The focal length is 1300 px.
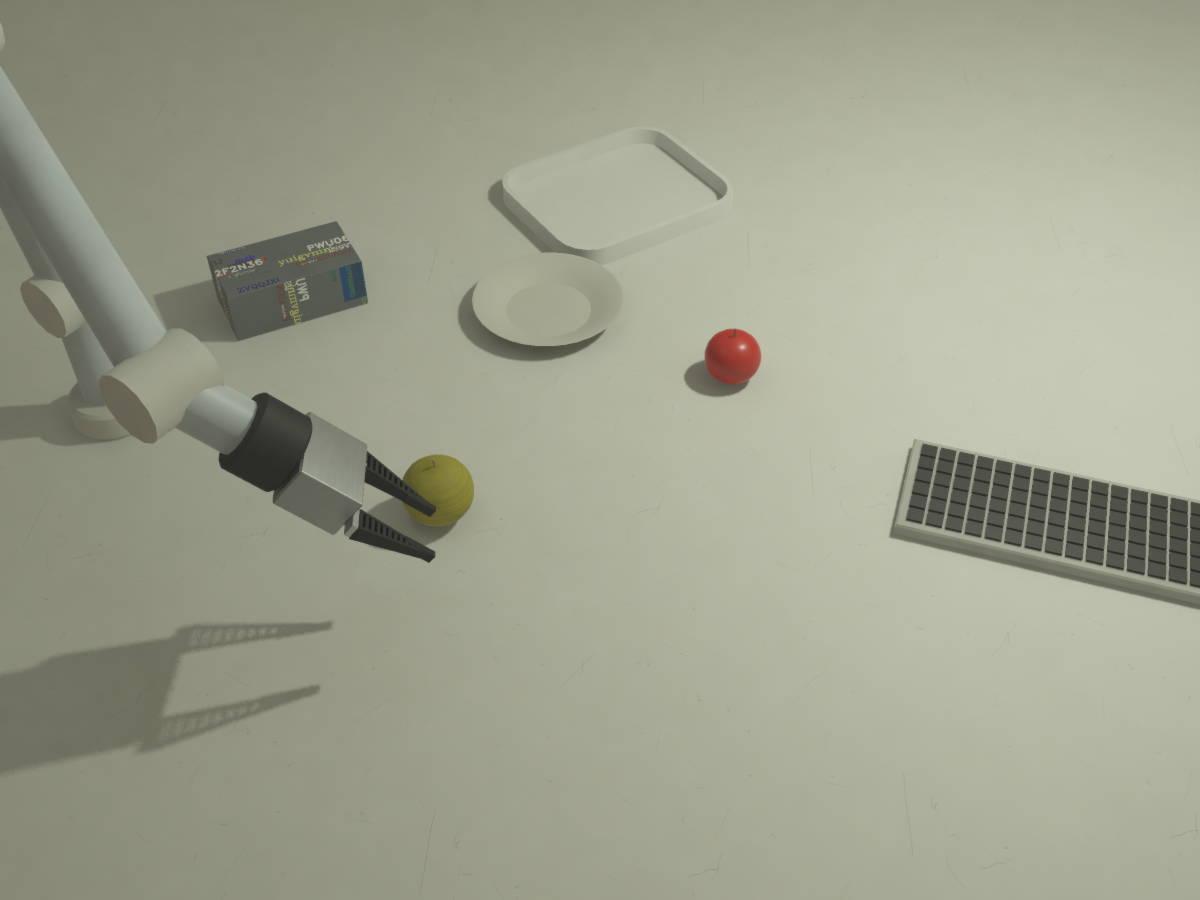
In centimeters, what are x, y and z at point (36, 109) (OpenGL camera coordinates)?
(-81.0, 48.9, -187.0)

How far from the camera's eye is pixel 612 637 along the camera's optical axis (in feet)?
3.929

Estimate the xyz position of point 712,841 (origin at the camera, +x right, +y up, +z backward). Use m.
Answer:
(0.091, -0.316, -1.051)

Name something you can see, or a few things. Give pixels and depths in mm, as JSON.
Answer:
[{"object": "box", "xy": [288, 280], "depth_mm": 1479}, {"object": "keyboard", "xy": [1052, 520], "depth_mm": 1278}]

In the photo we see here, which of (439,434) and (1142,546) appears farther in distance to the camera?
(439,434)

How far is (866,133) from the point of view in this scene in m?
1.823

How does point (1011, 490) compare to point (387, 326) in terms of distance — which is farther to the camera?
point (387, 326)

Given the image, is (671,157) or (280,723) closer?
(280,723)

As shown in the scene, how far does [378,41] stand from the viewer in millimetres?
2016

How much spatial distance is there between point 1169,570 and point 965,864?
0.383m

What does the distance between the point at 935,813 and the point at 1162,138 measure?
3.810 feet

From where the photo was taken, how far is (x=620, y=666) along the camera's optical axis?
1174mm

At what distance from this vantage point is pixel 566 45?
2.007m

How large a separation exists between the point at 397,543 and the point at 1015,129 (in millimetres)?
1181

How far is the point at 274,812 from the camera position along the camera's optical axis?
1070 mm

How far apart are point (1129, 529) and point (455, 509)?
657 mm

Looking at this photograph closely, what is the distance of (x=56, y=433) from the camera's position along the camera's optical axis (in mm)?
1391

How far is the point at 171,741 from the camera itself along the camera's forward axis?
1.118 metres
